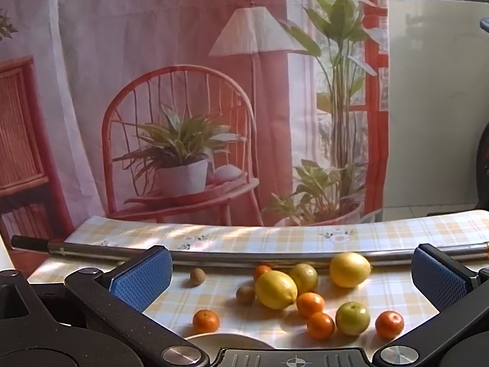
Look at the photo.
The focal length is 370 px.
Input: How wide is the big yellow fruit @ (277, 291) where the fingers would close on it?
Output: 6 cm
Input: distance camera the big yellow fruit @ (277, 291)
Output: 50 cm
